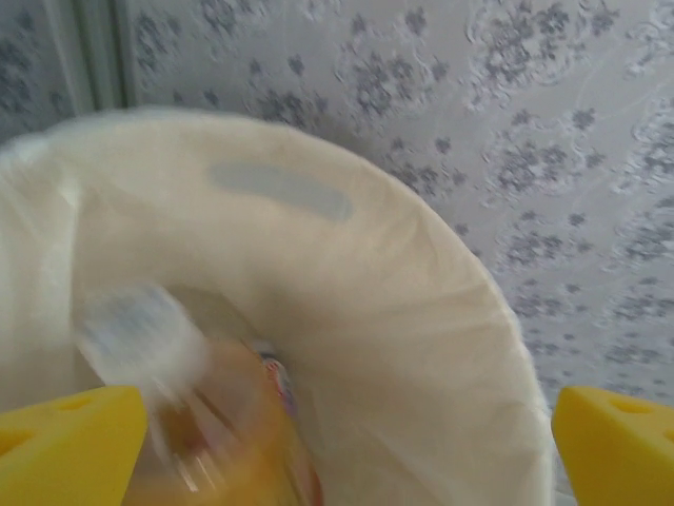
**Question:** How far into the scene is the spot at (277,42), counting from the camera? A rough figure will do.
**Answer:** Maybe 27 cm.

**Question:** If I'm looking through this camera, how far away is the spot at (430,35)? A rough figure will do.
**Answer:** Looks like 24 cm.

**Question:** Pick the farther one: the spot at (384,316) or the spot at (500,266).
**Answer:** The spot at (500,266) is farther.

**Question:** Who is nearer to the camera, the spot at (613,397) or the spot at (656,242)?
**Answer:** Closer: the spot at (613,397)

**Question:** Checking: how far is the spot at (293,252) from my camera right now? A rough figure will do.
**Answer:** Around 30 cm.

